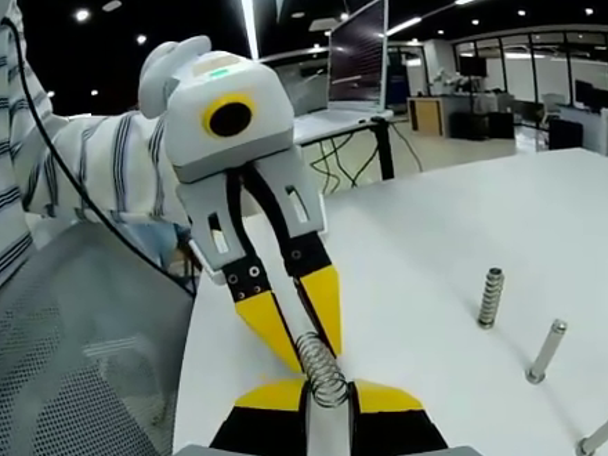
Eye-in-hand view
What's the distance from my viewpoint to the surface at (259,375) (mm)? 227 mm.
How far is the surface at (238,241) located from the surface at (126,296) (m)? 0.220 m.
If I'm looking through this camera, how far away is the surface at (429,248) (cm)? 34.5 cm.
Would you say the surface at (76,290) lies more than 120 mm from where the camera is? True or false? True.
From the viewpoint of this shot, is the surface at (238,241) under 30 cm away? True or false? True.
